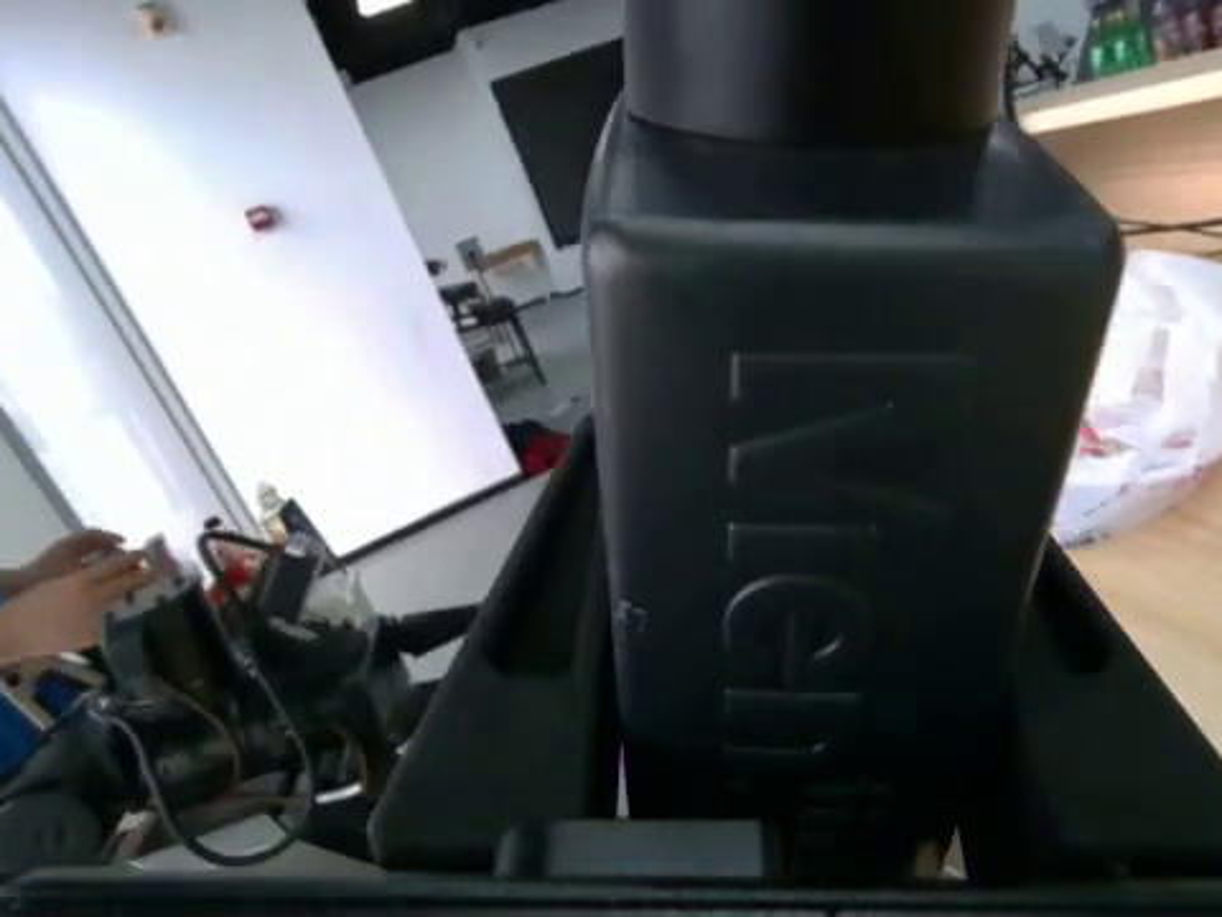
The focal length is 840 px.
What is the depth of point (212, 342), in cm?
304.7
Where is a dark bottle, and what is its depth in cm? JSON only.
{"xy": [851, 255], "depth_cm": 5.4}
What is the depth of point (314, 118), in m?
3.052
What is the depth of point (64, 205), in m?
2.793
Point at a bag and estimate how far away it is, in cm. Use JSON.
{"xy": [1185, 365], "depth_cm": 48.0}
